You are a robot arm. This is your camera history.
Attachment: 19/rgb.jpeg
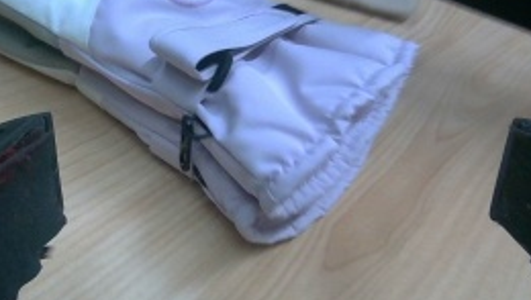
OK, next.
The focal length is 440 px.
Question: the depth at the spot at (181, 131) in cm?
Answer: Roughly 20.1 cm.

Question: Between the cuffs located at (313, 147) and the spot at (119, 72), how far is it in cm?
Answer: Roughly 9.6 cm.

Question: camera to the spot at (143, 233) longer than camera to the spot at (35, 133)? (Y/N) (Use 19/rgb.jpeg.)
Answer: Y.

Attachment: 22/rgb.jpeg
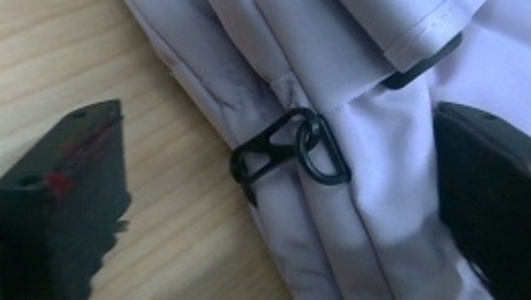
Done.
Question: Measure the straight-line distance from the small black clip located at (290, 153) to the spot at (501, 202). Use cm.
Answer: Roughly 3.8 cm.

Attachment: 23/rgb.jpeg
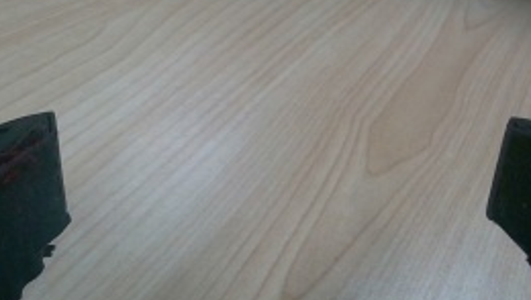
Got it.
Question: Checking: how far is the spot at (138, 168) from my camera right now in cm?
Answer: Roughly 14.9 cm.

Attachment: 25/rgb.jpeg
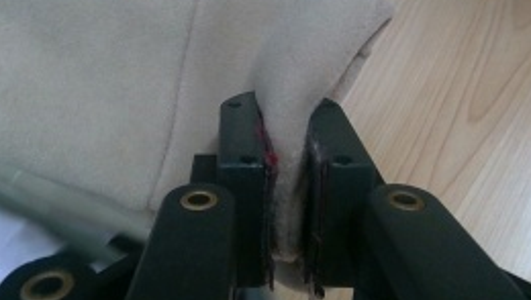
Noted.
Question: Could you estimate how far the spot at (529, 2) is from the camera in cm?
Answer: Roughly 23.8 cm.

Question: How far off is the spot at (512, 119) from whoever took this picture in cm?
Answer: Roughly 21.9 cm.

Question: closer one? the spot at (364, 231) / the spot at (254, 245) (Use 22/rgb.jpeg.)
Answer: The spot at (364, 231).

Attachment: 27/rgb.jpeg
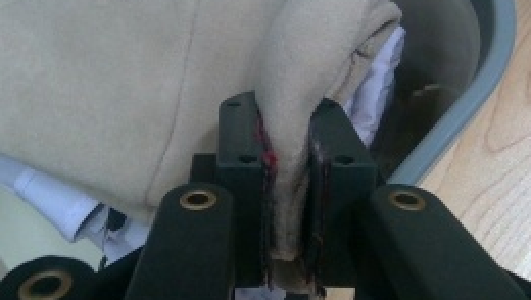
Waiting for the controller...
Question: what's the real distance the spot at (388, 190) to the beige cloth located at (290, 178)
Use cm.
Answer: Roughly 2.1 cm.

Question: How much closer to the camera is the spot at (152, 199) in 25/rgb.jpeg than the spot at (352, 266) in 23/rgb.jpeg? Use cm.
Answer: 3.2 cm.

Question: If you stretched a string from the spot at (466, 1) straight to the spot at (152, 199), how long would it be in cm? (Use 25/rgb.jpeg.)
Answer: Roughly 21.7 cm.

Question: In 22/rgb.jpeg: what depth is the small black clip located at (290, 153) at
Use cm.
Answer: Roughly 9.1 cm.

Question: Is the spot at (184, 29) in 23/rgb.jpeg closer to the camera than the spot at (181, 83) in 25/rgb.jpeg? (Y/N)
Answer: N.

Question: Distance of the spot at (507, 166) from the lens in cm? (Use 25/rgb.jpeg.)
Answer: Roughly 21.2 cm.

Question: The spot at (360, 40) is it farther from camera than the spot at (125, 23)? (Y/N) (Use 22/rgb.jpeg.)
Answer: N.

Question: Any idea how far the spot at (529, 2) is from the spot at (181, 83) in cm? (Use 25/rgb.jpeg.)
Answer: Roughly 21.2 cm.

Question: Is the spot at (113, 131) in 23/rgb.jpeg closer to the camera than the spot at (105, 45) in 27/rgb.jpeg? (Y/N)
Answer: N.

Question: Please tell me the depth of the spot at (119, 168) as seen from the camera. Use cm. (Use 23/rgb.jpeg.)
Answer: Roughly 14.7 cm.

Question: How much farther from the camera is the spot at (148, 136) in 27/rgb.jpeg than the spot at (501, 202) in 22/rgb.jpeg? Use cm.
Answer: 3.0 cm.

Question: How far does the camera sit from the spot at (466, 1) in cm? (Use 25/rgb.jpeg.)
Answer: Roughly 24.7 cm.

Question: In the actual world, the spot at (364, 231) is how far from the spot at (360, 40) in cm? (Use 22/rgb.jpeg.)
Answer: Roughly 3.7 cm.

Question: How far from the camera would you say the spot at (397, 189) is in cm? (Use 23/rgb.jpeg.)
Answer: Roughly 16.5 cm.

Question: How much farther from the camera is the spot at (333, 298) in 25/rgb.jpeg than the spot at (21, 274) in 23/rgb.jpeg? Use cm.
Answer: 13.1 cm.

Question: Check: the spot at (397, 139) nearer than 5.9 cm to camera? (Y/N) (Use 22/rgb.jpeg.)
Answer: N.

